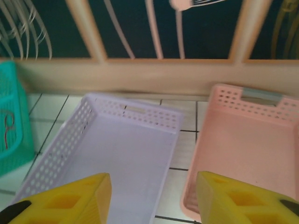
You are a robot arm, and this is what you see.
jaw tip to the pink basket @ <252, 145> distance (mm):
401
